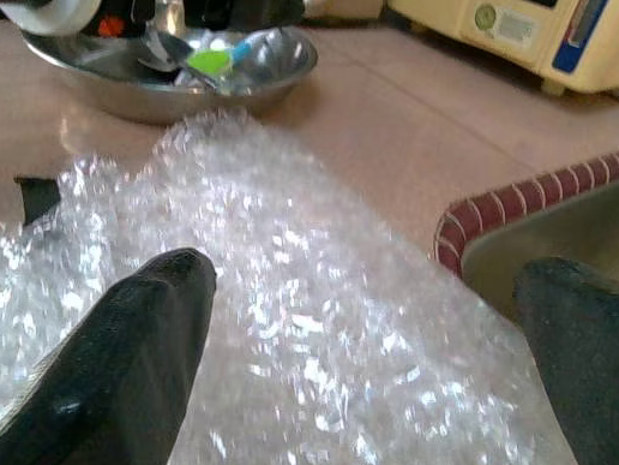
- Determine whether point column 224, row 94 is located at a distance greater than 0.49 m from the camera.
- No.
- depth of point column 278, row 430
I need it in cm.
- 9.8 cm.
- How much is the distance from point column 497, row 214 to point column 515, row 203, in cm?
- 1.7 cm.
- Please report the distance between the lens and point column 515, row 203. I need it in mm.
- 252 mm.
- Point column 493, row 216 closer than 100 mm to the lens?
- No.
